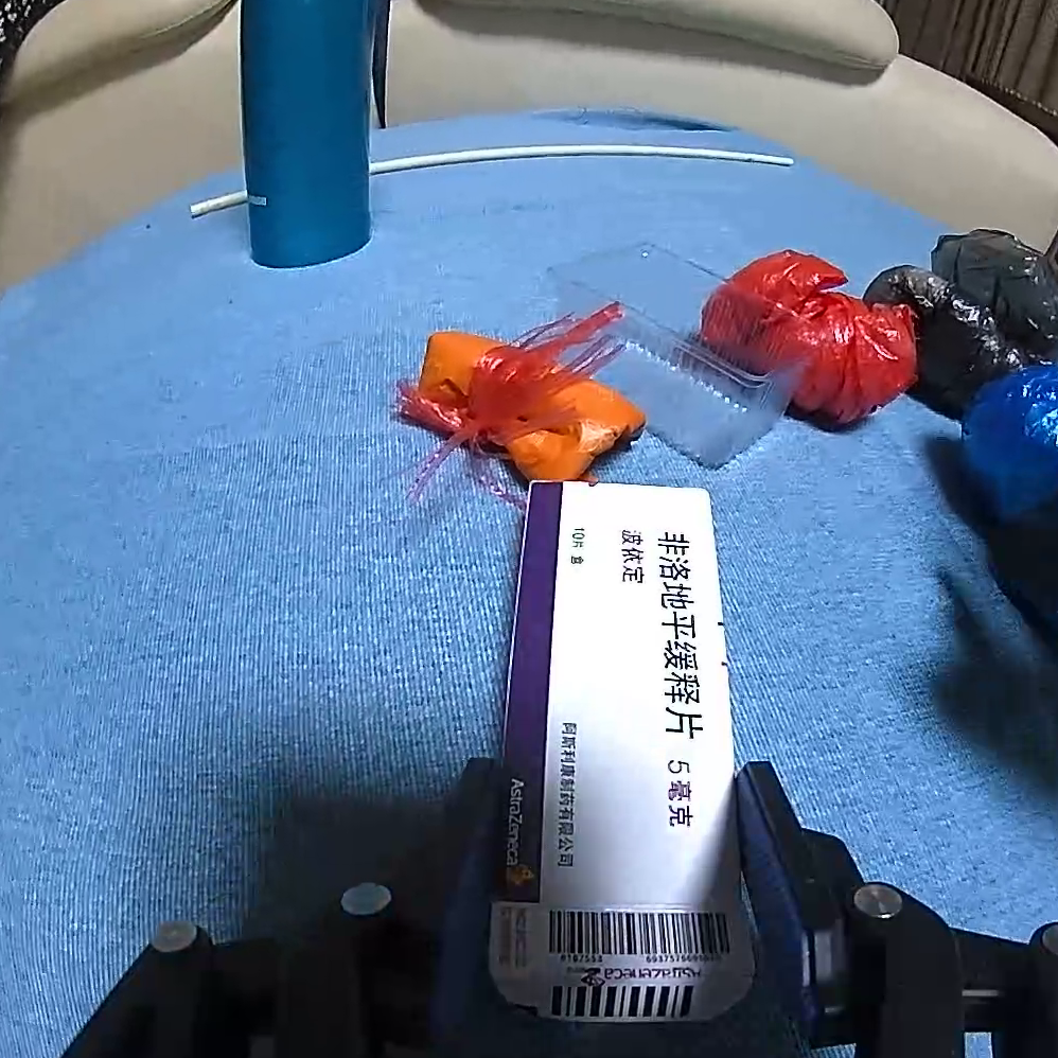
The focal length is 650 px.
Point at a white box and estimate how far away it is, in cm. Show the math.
Location: (626, 669)
Endpoints: (506, 753), (734, 753)
Size in pixels = 734 - 506 = 228 px
Actual size ~ 4.2 cm
Distance = focal length * actual size / size in pixels = 650 * 4.2 / 228 = 12.0 cm
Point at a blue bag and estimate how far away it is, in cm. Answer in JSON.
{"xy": [1051, 445], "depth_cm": 17.3}
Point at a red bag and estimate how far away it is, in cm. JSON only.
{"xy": [812, 336], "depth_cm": 20.2}
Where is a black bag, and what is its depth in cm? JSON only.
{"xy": [985, 313], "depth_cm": 22.6}
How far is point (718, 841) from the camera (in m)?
0.108
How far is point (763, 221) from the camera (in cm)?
39.0
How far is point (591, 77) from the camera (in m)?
0.505
